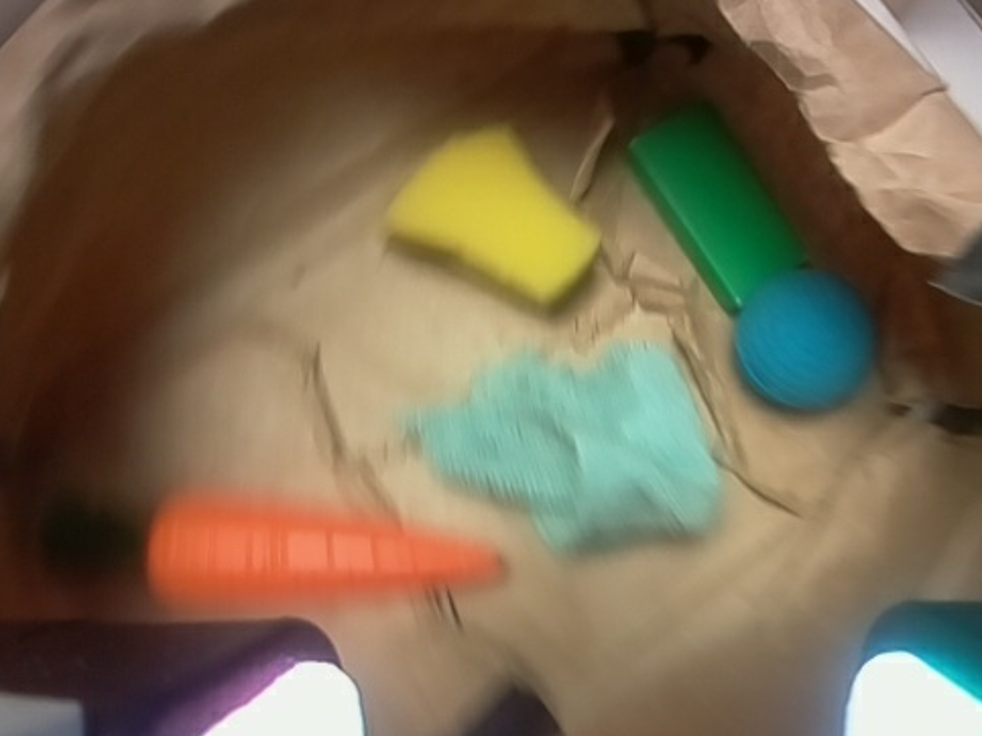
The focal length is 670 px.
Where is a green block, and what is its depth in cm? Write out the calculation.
Position in the image: (714, 204)
Opposite edges: (673, 233), (757, 179)
Span in pixels = √((757 − 673)² + (233 − 179)²) = 100 px
True span ≈ 3.1 cm
Distance from the camera = focal length × true span ÷ span in pixels = 670 × 3.1 ÷ 100 = 20.8 cm
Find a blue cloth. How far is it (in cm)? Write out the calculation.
Position in the image: (602, 448)
Opposite edges: (438, 469), (702, 430)
Span in pixels = √((702 − 438)² + (469 − 430)²) = 267 px
True span ≈ 7.7 cm
Distance from the camera = focal length × true span ÷ span in pixels = 670 × 7.7 ÷ 267 = 19.3 cm
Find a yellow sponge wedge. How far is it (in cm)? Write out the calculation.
Position in the image: (480, 206)
Opposite edges: (428, 159), (563, 294)
Span in pixels = √((563 − 428)² + (294 − 159)²) = 191 px
True span ≈ 5.5 cm
Distance from the camera = focal length × true span ÷ span in pixels = 670 × 5.5 ÷ 191 = 19.3 cm
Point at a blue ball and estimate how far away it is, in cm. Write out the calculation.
Position in the image: (806, 332)
Opposite edges: (737, 340), (875, 340)
Span in pixels = 875 − 737 = 138 px
True span ≈ 3.9 cm
Distance from the camera = focal length × true span ÷ span in pixels = 670 × 3.9 ÷ 138 = 18.9 cm
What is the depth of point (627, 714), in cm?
20.2
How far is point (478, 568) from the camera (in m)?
0.192
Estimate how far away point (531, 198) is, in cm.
19.2
